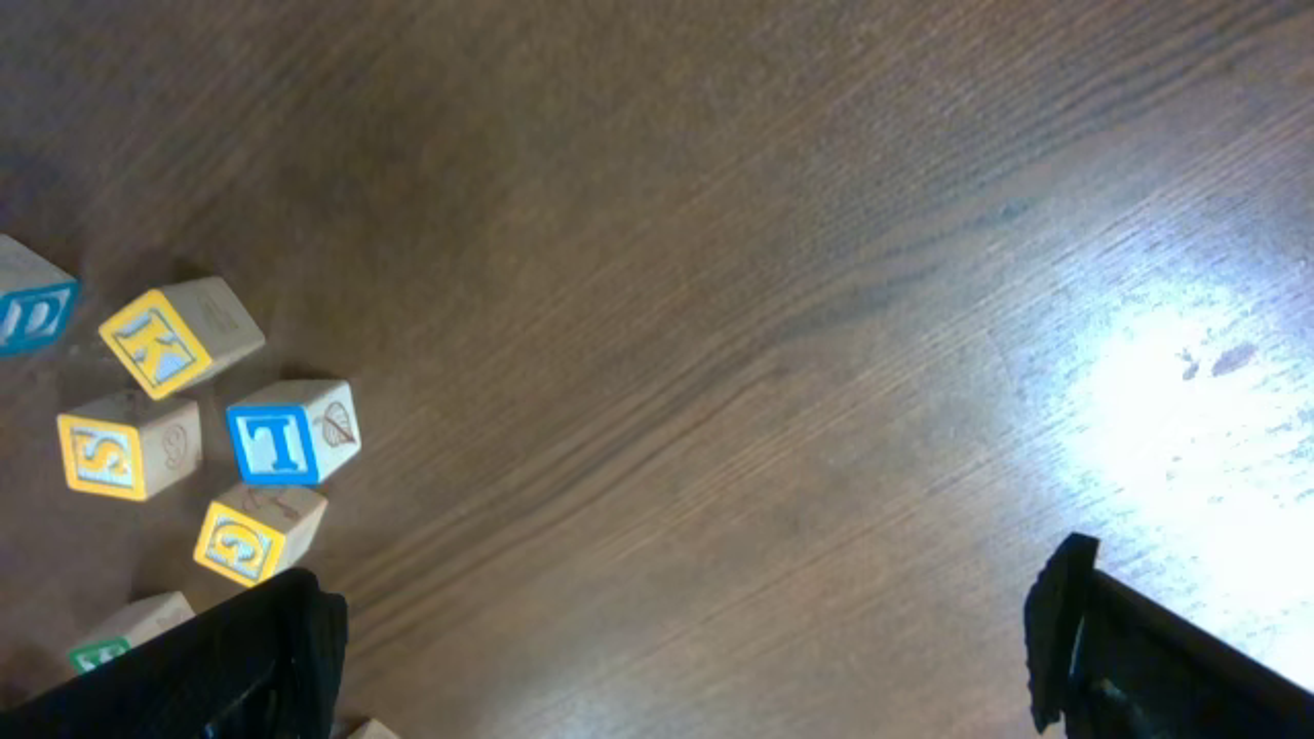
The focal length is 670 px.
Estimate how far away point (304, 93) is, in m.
0.229
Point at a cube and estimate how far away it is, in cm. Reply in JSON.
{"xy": [294, 430], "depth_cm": 23.2}
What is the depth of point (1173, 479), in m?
0.244
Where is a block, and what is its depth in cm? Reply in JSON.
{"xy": [185, 331], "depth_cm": 22.3}
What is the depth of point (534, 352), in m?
0.249
